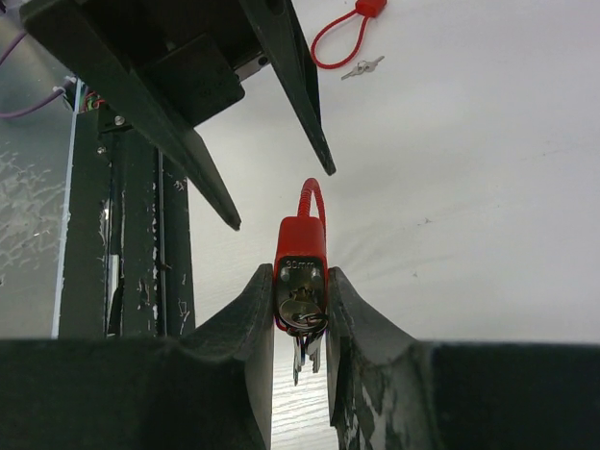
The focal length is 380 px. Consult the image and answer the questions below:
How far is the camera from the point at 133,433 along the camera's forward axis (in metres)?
0.035

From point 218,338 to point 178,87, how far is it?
6.63 inches

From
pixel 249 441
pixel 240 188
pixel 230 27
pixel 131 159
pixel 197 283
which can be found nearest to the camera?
pixel 249 441

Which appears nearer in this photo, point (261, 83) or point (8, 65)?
point (261, 83)

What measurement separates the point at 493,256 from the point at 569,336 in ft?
0.311

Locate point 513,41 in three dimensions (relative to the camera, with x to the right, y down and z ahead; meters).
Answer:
(0.268, -0.230, 0.466)

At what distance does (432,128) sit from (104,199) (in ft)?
1.368

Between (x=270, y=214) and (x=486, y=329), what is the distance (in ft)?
0.827

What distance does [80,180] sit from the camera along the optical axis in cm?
50.3

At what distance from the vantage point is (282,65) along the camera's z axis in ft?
0.566

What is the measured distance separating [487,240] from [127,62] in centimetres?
35.4

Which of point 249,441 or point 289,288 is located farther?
point 289,288

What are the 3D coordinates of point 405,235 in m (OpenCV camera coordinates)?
(0.112, 0.011, 0.399)

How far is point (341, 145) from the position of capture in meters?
0.455

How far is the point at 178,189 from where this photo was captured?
0.484 metres

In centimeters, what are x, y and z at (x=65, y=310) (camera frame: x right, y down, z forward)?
(-27.1, 9.9, 43.3)

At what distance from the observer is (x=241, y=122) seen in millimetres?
496

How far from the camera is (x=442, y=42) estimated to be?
0.485m

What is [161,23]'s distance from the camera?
0.177 meters

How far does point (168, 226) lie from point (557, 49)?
1.711 ft

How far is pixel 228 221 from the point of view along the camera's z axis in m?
0.195

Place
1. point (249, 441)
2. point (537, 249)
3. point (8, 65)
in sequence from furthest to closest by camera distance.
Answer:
point (8, 65) > point (537, 249) > point (249, 441)

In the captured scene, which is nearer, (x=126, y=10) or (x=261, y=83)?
(x=126, y=10)
